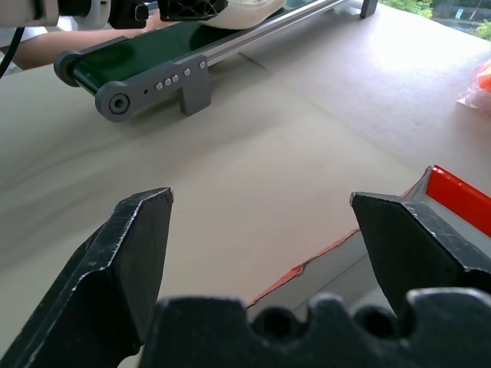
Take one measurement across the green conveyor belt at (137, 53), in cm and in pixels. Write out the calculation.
Real span ≈ 16.0 cm
Opposite edges: (75, 80), (203, 26)
Span in the image = √((203 - 75)² + (80 - 26)²) = 139 px
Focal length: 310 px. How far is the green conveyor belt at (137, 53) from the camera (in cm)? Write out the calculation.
Depth = focal length · real span / span in the image = 310 · 16.0 / 139 = 35.7 cm
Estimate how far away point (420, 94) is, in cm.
37.6
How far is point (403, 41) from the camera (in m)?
0.48
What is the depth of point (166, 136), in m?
0.33
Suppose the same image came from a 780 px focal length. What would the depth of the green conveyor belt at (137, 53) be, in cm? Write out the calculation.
Depth = focal length · real span / span in the image = 780 · 16.0 / 139 = 89.8 cm
